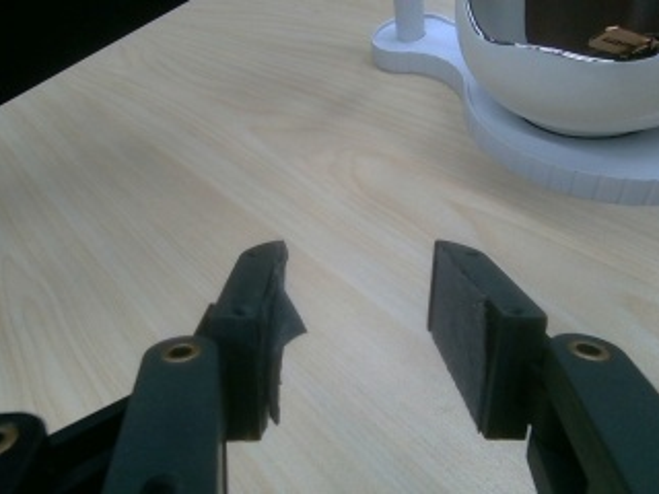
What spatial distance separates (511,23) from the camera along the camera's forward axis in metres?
0.23

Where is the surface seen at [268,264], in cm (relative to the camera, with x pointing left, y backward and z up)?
(1.3, -9.3, -0.4)

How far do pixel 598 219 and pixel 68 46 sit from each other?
583 mm

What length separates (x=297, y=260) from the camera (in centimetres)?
22.9

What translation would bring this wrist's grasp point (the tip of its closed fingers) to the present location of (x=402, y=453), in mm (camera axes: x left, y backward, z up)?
(-20, -49, -68)

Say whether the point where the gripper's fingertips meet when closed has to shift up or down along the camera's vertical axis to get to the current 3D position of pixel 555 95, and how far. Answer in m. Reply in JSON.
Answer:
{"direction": "up", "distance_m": 0.070}

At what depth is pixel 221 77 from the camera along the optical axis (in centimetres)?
37.3

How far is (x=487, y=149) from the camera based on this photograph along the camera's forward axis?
0.816 ft

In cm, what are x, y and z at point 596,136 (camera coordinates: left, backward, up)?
(-12.8, -21.8, 5.3)

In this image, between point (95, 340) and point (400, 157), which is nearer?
point (95, 340)

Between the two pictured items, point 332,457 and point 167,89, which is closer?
point 332,457

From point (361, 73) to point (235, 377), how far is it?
0.30 meters

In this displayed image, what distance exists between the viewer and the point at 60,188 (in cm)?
31.6

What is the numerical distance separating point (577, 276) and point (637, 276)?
22mm

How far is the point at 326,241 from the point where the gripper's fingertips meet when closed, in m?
0.12

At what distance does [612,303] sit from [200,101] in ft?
1.01

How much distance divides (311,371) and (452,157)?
0.472ft

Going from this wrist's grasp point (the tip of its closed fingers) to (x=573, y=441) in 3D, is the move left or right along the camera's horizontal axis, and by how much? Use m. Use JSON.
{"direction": "right", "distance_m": 0.026}

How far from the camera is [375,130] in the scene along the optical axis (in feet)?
0.93

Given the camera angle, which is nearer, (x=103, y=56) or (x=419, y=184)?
(x=419, y=184)

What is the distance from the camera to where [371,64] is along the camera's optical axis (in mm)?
336

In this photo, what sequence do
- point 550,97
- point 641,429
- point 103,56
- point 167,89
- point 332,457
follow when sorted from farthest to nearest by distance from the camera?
point 103,56 > point 167,89 > point 550,97 > point 332,457 > point 641,429

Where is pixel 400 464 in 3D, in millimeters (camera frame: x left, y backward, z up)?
(-25, -159, -77)

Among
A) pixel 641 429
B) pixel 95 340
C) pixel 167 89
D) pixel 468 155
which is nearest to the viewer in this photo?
pixel 641 429

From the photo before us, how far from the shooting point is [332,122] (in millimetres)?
299

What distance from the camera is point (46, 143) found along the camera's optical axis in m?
0.36

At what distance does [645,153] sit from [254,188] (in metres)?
0.20
